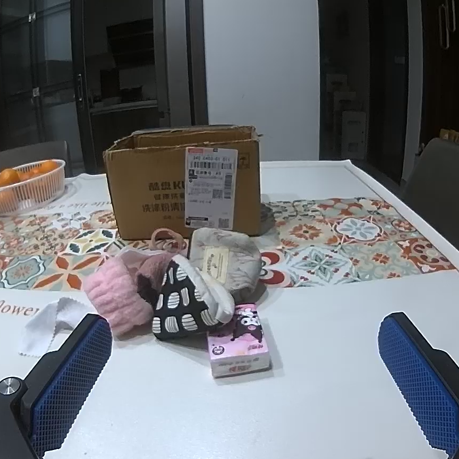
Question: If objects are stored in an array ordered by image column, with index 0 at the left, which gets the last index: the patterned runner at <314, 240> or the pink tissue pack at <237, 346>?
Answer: the patterned runner

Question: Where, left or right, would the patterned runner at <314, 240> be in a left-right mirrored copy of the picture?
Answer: left

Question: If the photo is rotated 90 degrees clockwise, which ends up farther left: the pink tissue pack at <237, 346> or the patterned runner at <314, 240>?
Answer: the pink tissue pack

